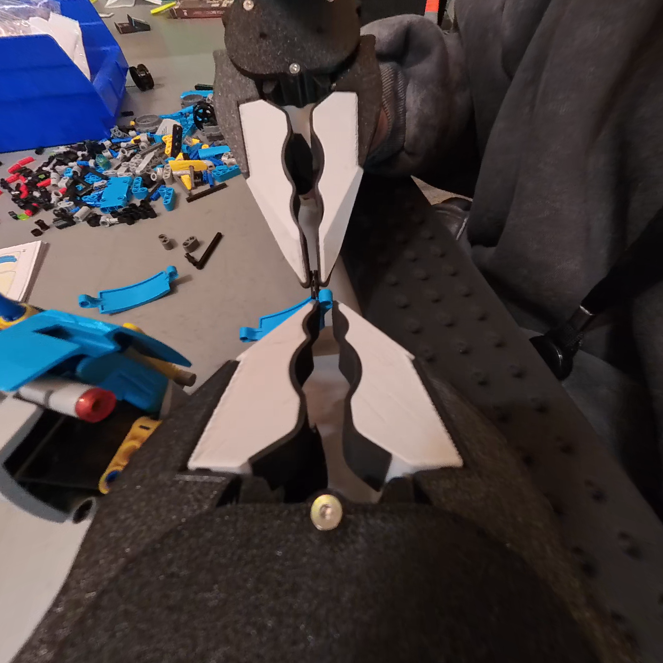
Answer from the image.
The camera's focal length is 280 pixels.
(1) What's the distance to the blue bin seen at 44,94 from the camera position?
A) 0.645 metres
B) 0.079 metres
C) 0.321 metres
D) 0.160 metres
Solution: C
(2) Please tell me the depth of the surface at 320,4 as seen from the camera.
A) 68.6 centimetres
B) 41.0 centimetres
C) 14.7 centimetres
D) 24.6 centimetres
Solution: C
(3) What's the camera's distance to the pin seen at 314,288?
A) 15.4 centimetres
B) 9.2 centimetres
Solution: A
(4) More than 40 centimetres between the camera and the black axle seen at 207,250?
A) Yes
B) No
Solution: B
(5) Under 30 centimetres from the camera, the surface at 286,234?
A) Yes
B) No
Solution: A
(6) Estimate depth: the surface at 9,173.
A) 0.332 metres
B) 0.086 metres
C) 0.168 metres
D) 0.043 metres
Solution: A
